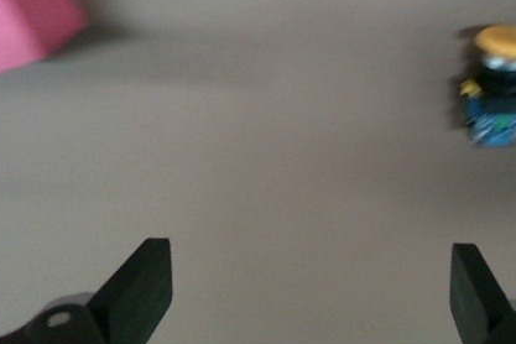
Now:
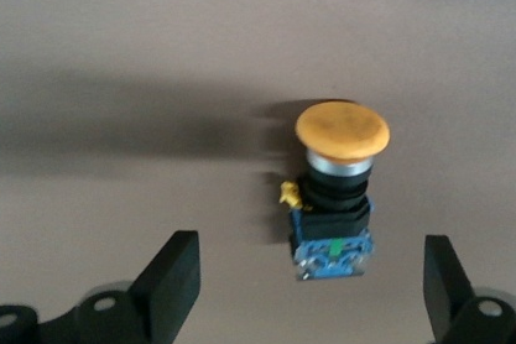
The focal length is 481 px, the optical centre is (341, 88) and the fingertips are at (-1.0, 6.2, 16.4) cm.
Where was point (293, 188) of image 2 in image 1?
[473, 83]
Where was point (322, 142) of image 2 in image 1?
[497, 47]
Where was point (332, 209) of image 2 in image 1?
[500, 94]
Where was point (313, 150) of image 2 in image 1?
[491, 52]
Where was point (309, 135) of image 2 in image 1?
[488, 43]
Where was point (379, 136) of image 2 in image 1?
out of view
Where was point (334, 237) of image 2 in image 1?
[499, 116]
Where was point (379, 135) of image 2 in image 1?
out of view
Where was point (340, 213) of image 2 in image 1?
[505, 98]
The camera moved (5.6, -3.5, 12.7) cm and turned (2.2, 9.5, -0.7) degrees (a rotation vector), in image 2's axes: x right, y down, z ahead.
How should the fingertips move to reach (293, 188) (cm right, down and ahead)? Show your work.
Match in image 1: (473, 83)
Lens distortion: small
Corrected for the turn = (473, 83) rotated by (-2.2, -9.5, 0.7) degrees = (390, 102)
Shift in x = 390 - 293 = 97 px
Pixels from centre = 390 - 341 = 49 px
Depth = (focal length * move right - pixels from centre * move ahead) / shift = (481 * 5.6 - 49 * 12.7) / 97 = (2693.6 - 622.3) / 97 = 2071.3 / 97 = 21.4 cm
Right of the camera = (x - centre x) * depth / focal length = (293 - 341) * 21.4 / 481 = -2.1 cm
Down from the camera = (y - centre y) * depth / focal length = (188 - 88) * 21.4 / 481 = 4.4 cm
From the fingertips = (right, down, depth) - fingertips = (-2.1, 4.4, 21.4) - (-1.0, 6.2, 16.4) = (-1.1, -1.8, 5.0) cm
Between the fingers? no
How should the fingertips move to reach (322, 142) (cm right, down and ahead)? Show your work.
Match in image 1: (497, 47)
Lens distortion: small
Corrected for the turn = (497, 47) rotated by (-2.2, -9.5, 0.7) degrees = (413, 68)
Shift in x = 413 - 322 = 91 px
Pixels from centre = 413 - 341 = 72 px
Depth = (focal length * move right - pixels from centre * move ahead) / shift = (481 * 5.6 - 72 * 12.7) / 91 = (2693.6 - 914.4) / 91 = 1779.2 / 91 = 19.6 cm
Right of the camera = (x - centre x) * depth / focal length = (322 - 341) * 19.6 / 481 = -0.8 cm
Down from the camera = (y - centre y) * depth / focal length = (142 - 88) * 19.6 / 481 = 2.2 cm
From the fingertips = (right, down, depth) - fingertips = (-0.8, 2.2, 19.6) - (-1.0, 6.2, 16.4) = (0.2, -4.0, 3.2) cm
Between the fingers? no
